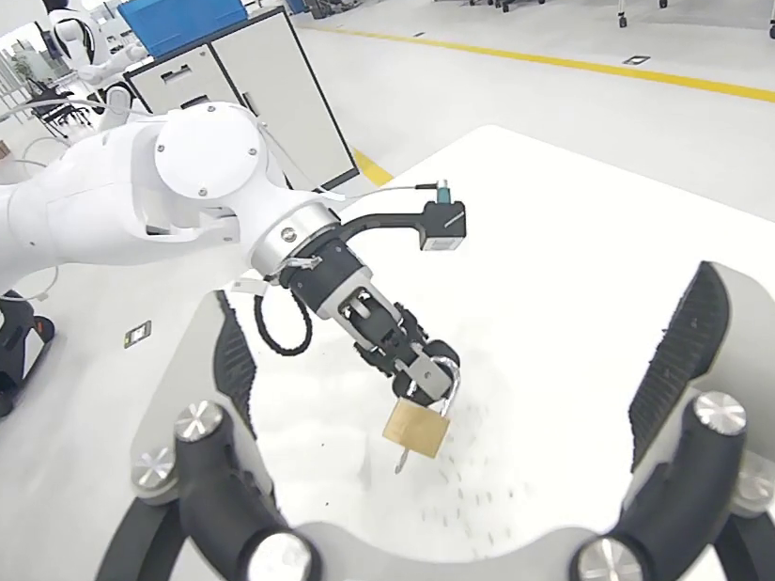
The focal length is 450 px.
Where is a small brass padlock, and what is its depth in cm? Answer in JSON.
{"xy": [412, 426], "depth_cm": 34.4}
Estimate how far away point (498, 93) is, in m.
2.981
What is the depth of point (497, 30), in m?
4.143
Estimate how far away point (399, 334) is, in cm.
32.9
